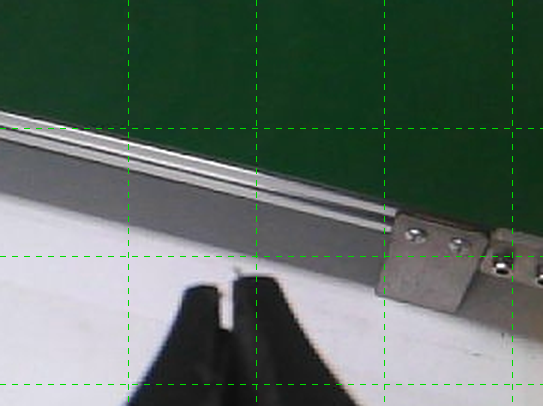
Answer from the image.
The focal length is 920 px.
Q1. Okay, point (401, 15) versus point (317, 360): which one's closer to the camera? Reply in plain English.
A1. Of point (401, 15) and point (317, 360), the one in front from the camera's view is point (317, 360).

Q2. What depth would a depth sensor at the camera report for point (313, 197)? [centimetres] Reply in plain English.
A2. Point (313, 197) sits 34.2 cm from the camera.

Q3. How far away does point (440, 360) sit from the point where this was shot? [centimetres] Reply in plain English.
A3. From where the picture was taken, point (440, 360) is about 38.3 cm away.

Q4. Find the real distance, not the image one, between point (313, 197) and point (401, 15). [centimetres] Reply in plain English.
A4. Straight-line distance, point (313, 197) to point (401, 15): 9.2 cm.

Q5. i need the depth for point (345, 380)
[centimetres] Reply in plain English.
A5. The camera sees point (345, 380) at a depth of 37.8 cm.

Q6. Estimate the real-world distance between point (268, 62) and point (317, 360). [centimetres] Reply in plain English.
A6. Straight-line distance, point (268, 62) to point (317, 360): 28.1 cm.

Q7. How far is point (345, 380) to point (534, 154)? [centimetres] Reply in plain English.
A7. The straight-line distance between point (345, 380) and point (534, 154) is 11.5 cm.

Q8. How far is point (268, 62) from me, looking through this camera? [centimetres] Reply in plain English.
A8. The distance between the camera and point (268, 62) comes out to 36.6 cm.

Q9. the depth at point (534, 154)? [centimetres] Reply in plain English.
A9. The estimated depth of point (534, 154) from the camera is 34.8 cm.

